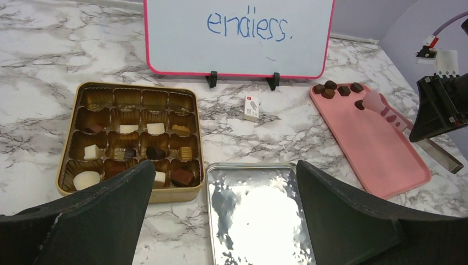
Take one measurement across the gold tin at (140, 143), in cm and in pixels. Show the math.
True span: about 18.1 cm
Edge pixels: (67, 138), (201, 148)
Span in the image = sqrt((201 - 67)^2 + (148 - 138)^2) = 134 px
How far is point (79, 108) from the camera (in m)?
0.343
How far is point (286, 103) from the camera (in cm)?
56.0
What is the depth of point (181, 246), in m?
0.336
